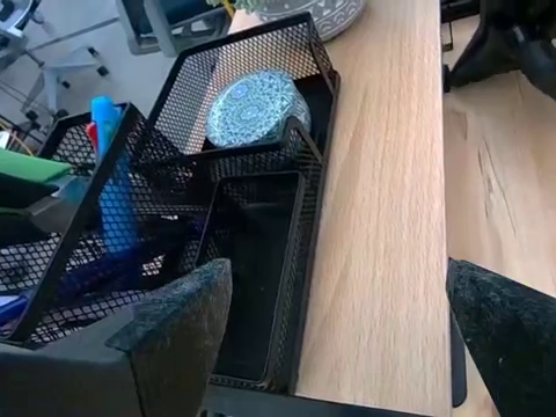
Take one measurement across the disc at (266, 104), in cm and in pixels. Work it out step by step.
Physical size ≈ 6.1 cm
Opposite edges: (206, 116), (303, 98)
Apparent size = sqrt((303 - 206)^2 + (116 - 98)^2) = 99 px
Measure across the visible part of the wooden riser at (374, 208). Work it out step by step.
Physical size ≈ 6.6 cm
Opposite edges: (323, 208), (445, 208)
Apparent size = 445 - 323 = 122 px
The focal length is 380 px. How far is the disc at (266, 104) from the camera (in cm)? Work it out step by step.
Distance from the camera = focal length * physical size / apparent size = 380 * 6.1 / 99 = 23.4 cm
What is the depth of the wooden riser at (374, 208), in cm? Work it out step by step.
Distance from the camera = focal length * physical size / apparent size = 380 * 6.6 / 122 = 20.6 cm
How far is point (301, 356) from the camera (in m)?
0.180
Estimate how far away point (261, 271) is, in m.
0.200
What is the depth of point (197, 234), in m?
0.202
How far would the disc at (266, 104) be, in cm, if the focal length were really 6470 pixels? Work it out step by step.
Distance from the camera = focal length * physical size / apparent size = 6470 * 6.1 / 99 = 398.7 cm
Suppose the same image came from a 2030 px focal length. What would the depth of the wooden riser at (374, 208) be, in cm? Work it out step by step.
Distance from the camera = focal length * physical size / apparent size = 2030 * 6.6 / 122 = 109.8 cm
